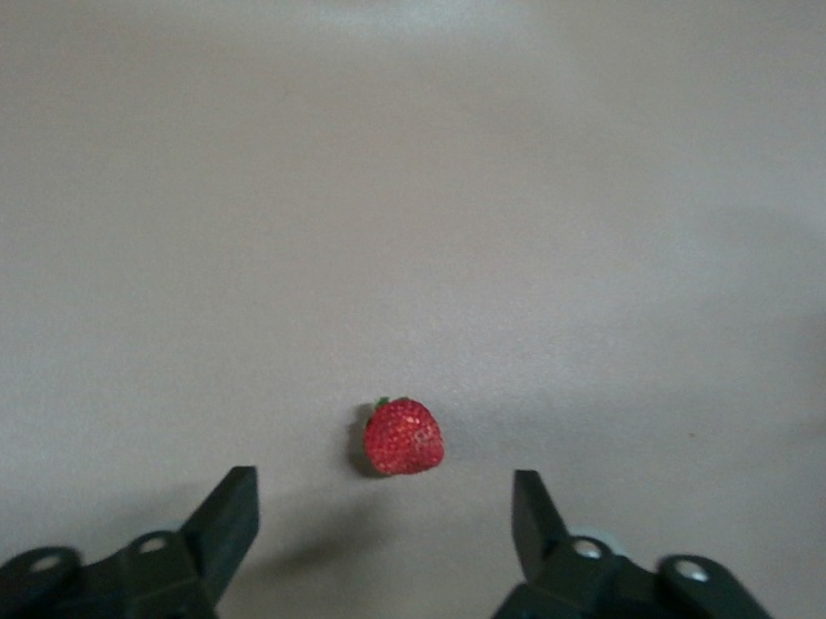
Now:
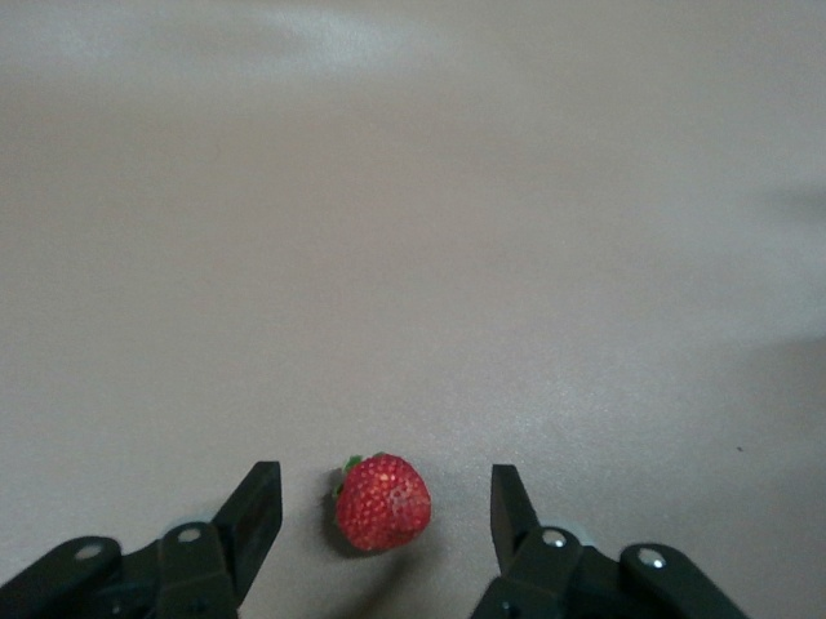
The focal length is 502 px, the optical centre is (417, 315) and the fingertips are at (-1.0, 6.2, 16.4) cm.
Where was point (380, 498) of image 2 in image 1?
[405, 436]
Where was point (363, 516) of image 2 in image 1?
[389, 448]
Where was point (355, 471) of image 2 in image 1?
[385, 410]
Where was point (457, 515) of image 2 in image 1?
[458, 455]
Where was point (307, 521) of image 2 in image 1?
[335, 443]
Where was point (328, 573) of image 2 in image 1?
[354, 488]
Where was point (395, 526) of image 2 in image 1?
[415, 460]
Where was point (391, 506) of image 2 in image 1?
[415, 444]
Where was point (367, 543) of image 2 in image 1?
[389, 469]
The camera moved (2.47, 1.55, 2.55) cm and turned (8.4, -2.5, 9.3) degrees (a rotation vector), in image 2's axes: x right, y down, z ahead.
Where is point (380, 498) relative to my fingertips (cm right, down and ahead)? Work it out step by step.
In image 1: (405, 436)
Lens distortion: small
Corrected for the turn = (405, 436) rotated by (-8.4, 2.5, -9.3) degrees = (454, 516)
Shift in x = 454 - 380 = 74 px
Pixels from centre = 454 - 417 = 37 px
Depth = (focal length * move right - pixels from centre * move ahead) / shift = (502 * 2.47 - 37 * 2.55) / 74 = (1239.94 - 94.35) / 74 = 1145.59 / 74 = 15.5 cm
Right of the camera = (x - centre x) * depth / focal length = (380 - 417) * 15.5 / 502 = -1.1 cm
Down from the camera = (y - centre y) * depth / focal length = (498 - 315) * 15.5 / 502 = 5.7 cm
Offset = (right, down, depth) - fingertips = (-1.1, 5.7, 15.5) - (-1.0, 6.2, 16.4) = (-0.1, -0.5, -0.9) cm
Between the fingers? yes
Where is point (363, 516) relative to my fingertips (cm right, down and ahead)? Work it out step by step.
In image 1: (389, 448)
Lens distortion: small
Corrected for the turn = (389, 448) rotated by (-8.4, 2.5, -9.3) degrees = (439, 531)
Shift in x = 439 - 363 = 76 px
Pixels from centre = 439 - 417 = 22 px
Depth = (focal length * move right - pixels from centre * move ahead) / shift = (502 * 2.47 - 22 * 2.55) / 76 = (1239.94 - 56.1) / 76 = 1183.84 / 76 = 15.6 cm
Right of the camera = (x - centre x) * depth / focal length = (363 - 417) * 15.6 / 502 = -1.7 cm
Down from the camera = (y - centre y) * depth / focal length = (516 - 315) * 15.6 / 502 = 6.2 cm
Offset = (right, down, depth) - fingertips = (-1.7, 6.2, 15.6) - (-1.0, 6.2, 16.4) = (-0.7, 0.0, -0.8) cm
Between the fingers? yes
